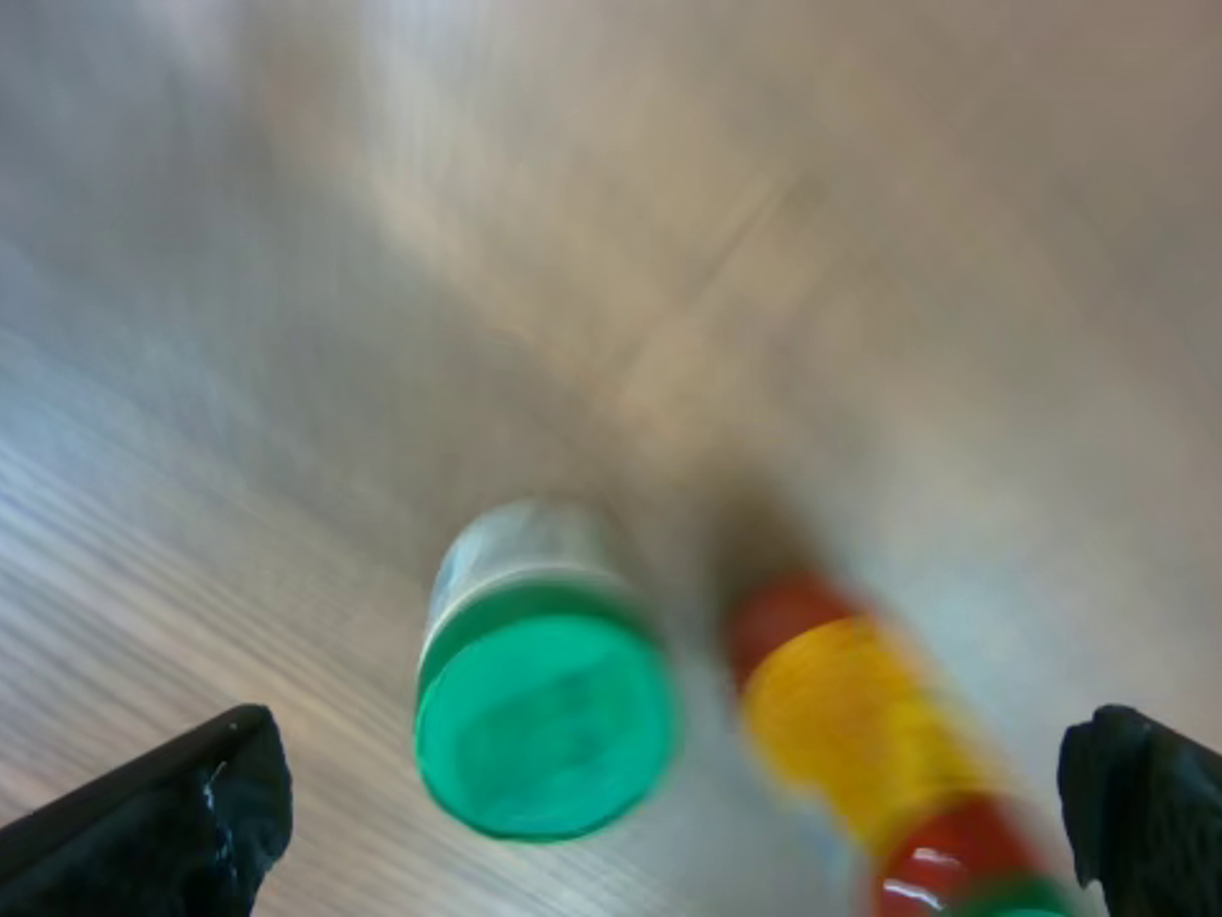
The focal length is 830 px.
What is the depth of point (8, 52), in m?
0.221
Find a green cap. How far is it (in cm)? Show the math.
Pixel: (546, 704)
Edges: (543, 579), (543, 839)
Size in pixels = 839 - 579 = 260 px
True size ≈ 6.9 cm
Distance = focal length · true size / size in pixels = 830 · 6.9 / 260 = 22.0 cm
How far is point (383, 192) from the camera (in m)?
0.249
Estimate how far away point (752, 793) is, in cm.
33.1
